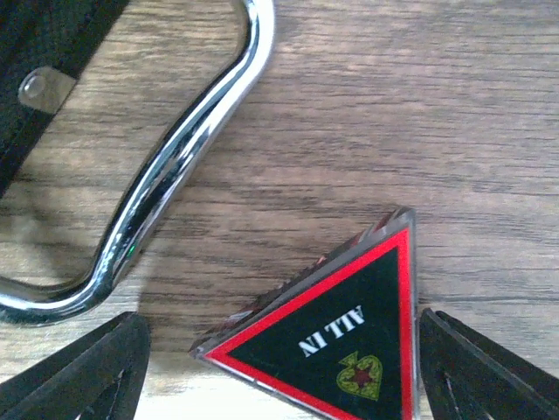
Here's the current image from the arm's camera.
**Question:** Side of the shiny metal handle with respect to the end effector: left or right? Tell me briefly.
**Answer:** It's left for the shiny metal handle.

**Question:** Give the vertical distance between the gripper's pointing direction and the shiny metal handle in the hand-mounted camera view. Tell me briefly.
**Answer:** Nudge it 1.6 cm up.

